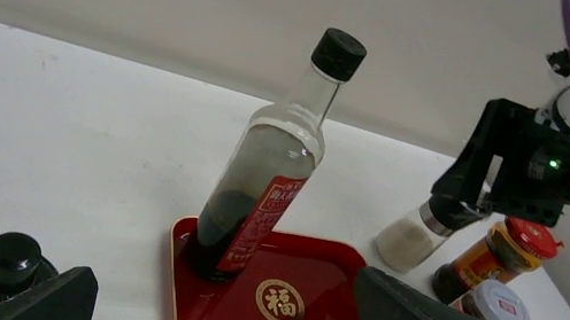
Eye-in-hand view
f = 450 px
- the tray at pixel 326,302 distance along gripper axis (centimeters): 16.5
- the tray at pixel 326,302 L/R: right
